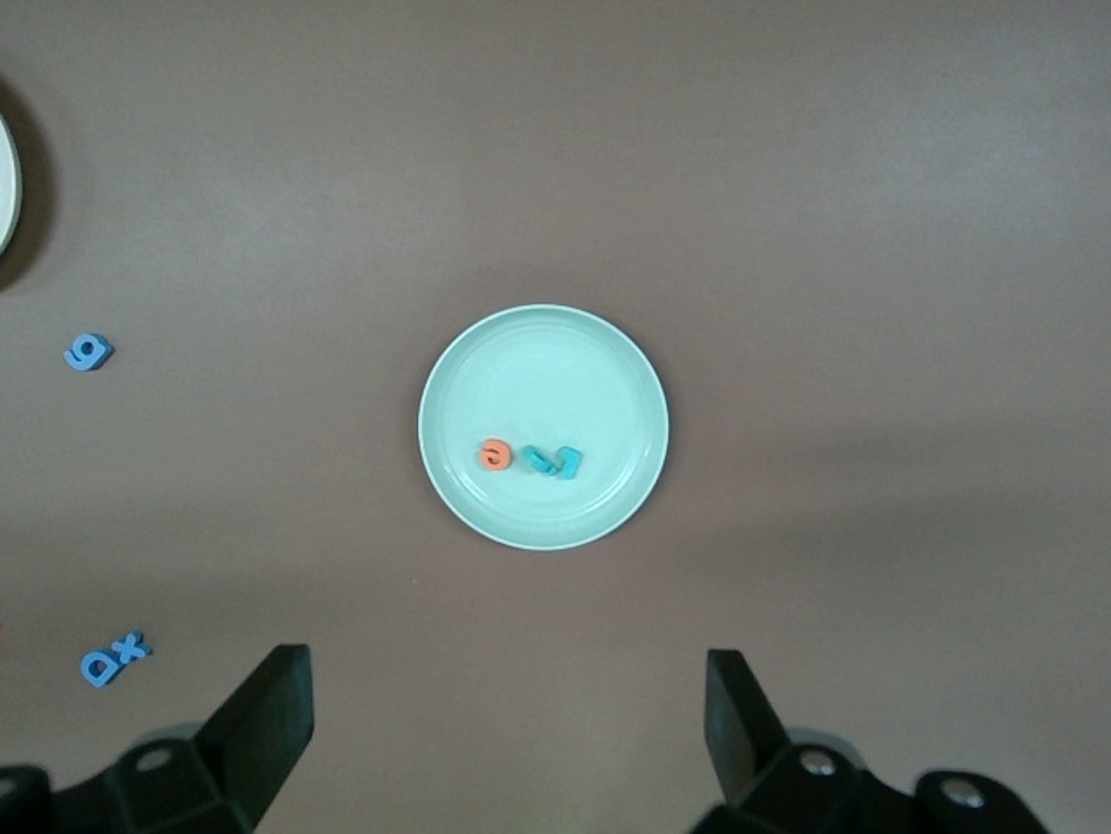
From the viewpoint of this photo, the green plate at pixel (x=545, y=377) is 546mm away.
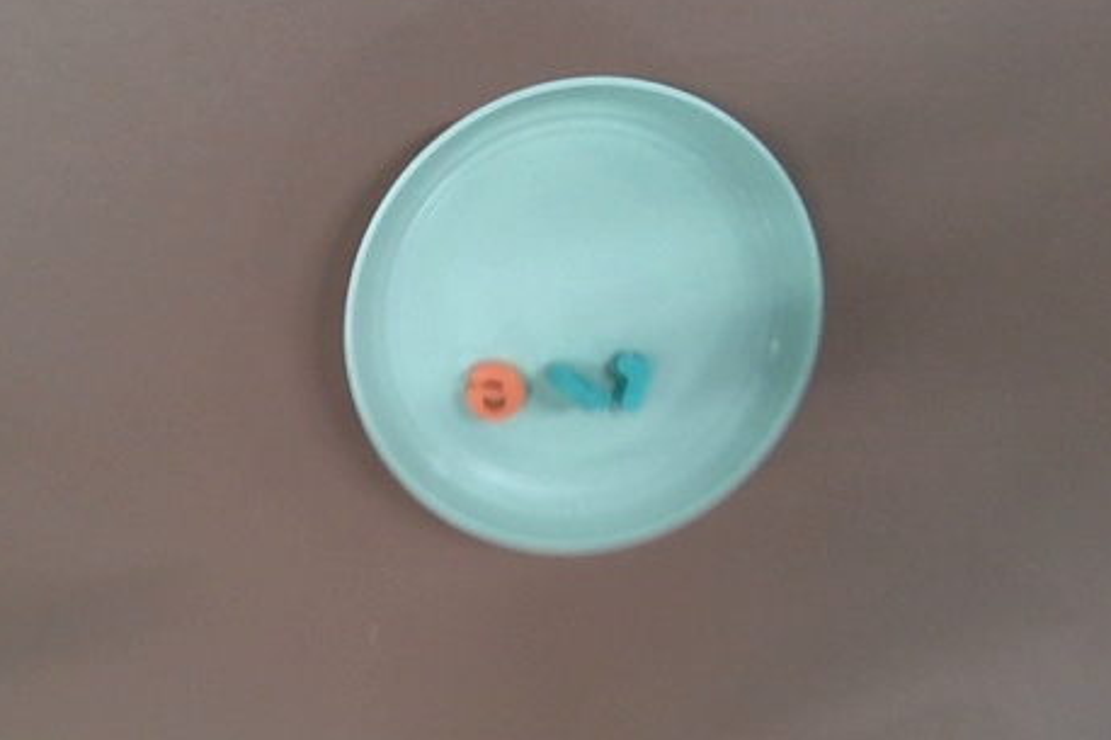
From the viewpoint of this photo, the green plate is 386mm away.
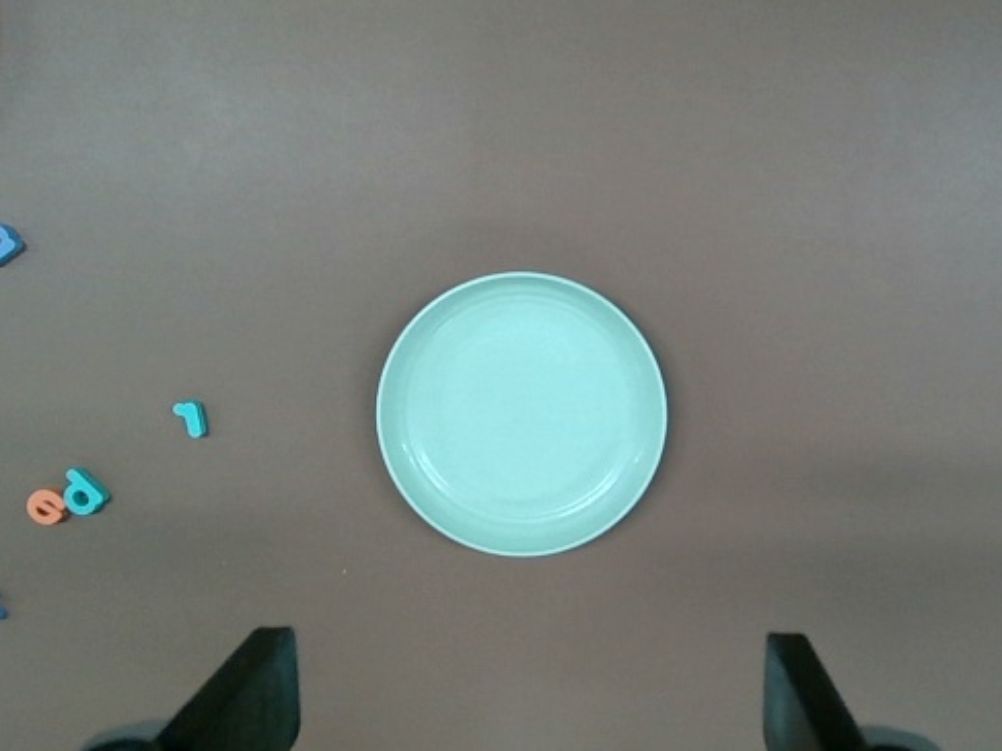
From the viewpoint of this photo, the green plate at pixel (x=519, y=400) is 564mm away.
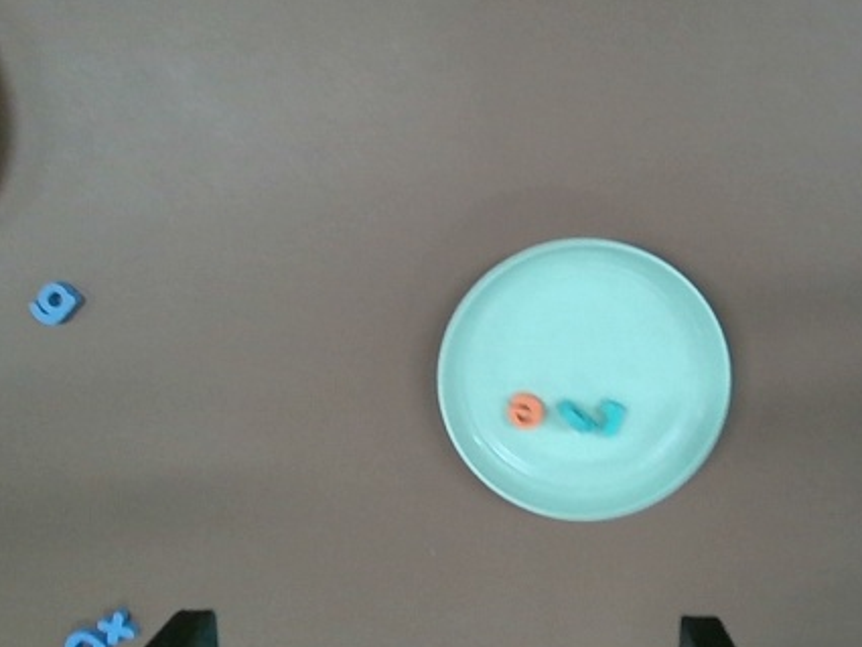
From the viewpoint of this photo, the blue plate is 545mm away.
